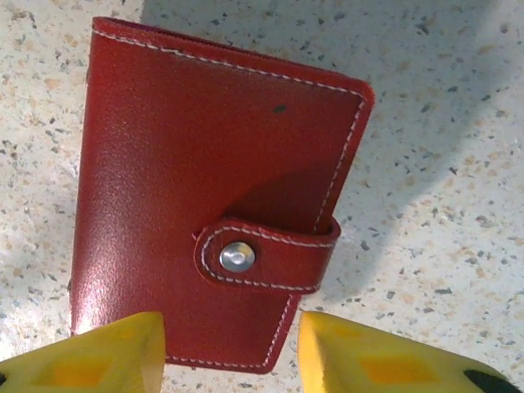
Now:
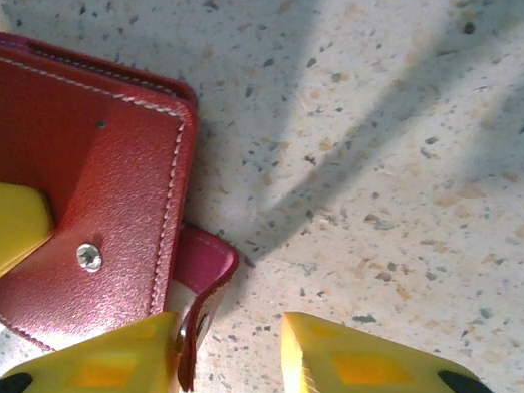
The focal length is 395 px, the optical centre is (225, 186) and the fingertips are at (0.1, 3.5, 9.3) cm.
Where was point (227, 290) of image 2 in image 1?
[330, 268]
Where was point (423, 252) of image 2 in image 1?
[506, 244]
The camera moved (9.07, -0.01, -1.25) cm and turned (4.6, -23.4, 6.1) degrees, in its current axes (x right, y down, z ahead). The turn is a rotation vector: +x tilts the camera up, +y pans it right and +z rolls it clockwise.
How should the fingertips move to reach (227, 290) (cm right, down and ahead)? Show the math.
In image 1: (330, 268)
Lens distortion: small
With the camera's turn undone = (330, 268) rotated by (-4.6, 23.4, -6.1) degrees = (555, 301)
Shift in x = 555 - 227 = 328 px
Pixels from centre = 555 - 225 = 330 px
Depth = (focal length × move right - pixels from centre × move ahead) / shift = (395 × 9.07 - 330 × (-1.25)) / 328 = (3582.65 - (-412.5)) / 328 = 3995.15 / 328 = 12.2 cm
Right of the camera = (x - centre x) × depth / focal length = (227 - 225) × 12.2 / 395 = 0.1 cm
Down from the camera = (y - centre y) × depth / focal length = (290 - 186) × 12.2 / 395 = 3.2 cm
Offset = (right, down, depth) - fingertips = (0.1, 3.2, 12.2) - (0.1, 3.5, 9.3) = (0.0, -0.3, 2.9) cm
If I closed now, would that point be between the fingertips? no
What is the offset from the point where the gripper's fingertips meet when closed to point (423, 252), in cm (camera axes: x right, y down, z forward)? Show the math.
In image 1: (506, 244)
Lens distortion: small
With the camera's turn undone = (506, 244) rotated by (-4.6, 23.4, -6.1) degrees = (900, 260)
Shift in x = 900 - 423 = 477 px
Pixels from centre = 900 - 225 = 675 px
Depth = (focal length × move right - pixels from centre × move ahead) / shift = (395 × 9.07 - 675 × (-1.25)) / 477 = (3582.65 - (-843.75)) / 477 = 4426.4 / 477 = 9.3 cm
Right of the camera = (x - centre x) × depth / focal length = (423 - 225) × 9.3 / 395 = 4.7 cm
Down from the camera = (y - centre y) × depth / focal length = (252 - 186) × 9.3 / 395 = 1.6 cm
Offset = (right, down, depth) - fingertips = (4.7, 1.6, 9.3) - (0.1, 3.5, 9.3) = (4.6, -1.9, 0.0) cm
If I closed now, would that point be between the fingertips? maybe
